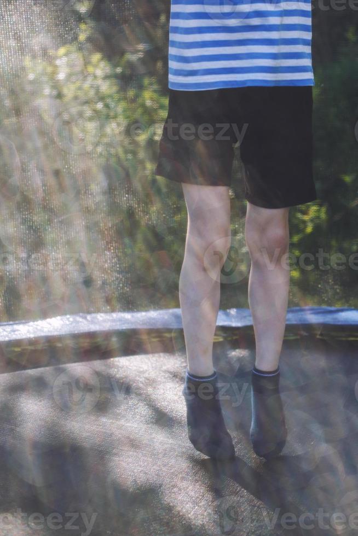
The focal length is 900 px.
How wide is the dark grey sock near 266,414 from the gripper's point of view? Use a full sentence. Width-wise, the dark grey sock near 266,414 comes in at 0.07 m.
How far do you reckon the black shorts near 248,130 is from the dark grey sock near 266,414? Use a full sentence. Taking depth into account, the black shorts near 248,130 and the dark grey sock near 266,414 are 0.59 m apart.
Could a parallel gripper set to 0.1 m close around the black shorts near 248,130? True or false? false
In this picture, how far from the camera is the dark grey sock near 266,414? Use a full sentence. In camera coordinates, the dark grey sock near 266,414 has a depth of 1.87 m.
